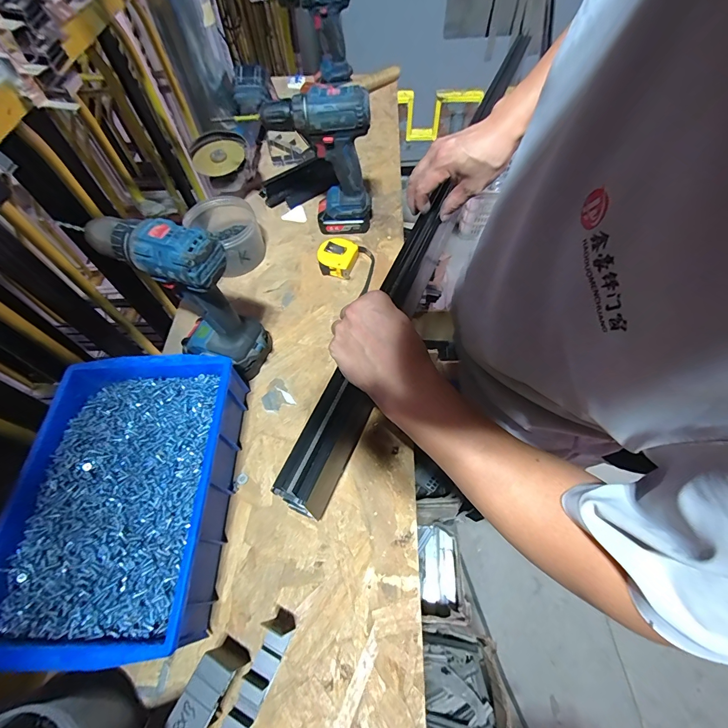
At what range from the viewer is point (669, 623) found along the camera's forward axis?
8.25 inches

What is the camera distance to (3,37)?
47.5 cm

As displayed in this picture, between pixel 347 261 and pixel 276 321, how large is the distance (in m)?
0.153

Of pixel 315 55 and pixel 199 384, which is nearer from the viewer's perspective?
pixel 199 384

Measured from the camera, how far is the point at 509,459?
27.7 centimetres

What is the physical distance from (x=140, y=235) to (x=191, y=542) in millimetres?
295

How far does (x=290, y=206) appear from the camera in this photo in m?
0.711

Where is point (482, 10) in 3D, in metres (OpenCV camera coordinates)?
(0.477, -1.426, 1.464)

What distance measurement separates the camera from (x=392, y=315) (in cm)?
33.8

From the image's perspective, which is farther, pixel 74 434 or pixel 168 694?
pixel 74 434

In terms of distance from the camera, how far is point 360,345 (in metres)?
0.339

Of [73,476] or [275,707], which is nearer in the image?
[275,707]

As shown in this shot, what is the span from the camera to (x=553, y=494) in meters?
0.259

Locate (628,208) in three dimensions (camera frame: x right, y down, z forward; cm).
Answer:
(14.1, -8.3, 19.3)

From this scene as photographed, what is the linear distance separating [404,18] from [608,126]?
1.804 meters

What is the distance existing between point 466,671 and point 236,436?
781 millimetres

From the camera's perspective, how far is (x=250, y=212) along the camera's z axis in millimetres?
617

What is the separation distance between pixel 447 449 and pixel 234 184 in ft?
2.070

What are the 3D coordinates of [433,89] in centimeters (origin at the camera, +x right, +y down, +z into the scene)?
(31.8, -124.6, 164.8)

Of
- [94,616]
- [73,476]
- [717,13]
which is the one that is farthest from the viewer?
[73,476]

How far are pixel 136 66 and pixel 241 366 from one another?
83.4 centimetres

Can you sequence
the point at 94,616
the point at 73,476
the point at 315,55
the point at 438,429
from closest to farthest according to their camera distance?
the point at 438,429, the point at 94,616, the point at 73,476, the point at 315,55

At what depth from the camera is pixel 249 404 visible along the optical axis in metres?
0.502
